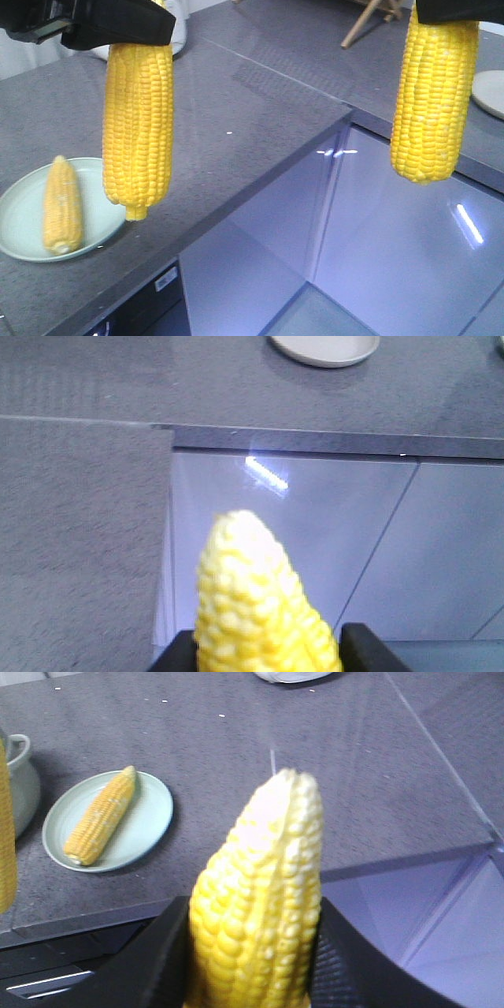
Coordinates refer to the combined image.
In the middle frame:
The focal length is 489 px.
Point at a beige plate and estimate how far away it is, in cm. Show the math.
Position in the image: (322, 339)
Opposite edges: (273, 343), (378, 343)
Span in pixels = 378 - 273 = 105 px
Actual span ≈ 18.6 cm
Distance = focal length × actual span / span in pixels = 489 × 18.6 / 105 = 86.6 cm
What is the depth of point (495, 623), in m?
1.50
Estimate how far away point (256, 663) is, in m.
0.09
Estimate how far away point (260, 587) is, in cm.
9.7
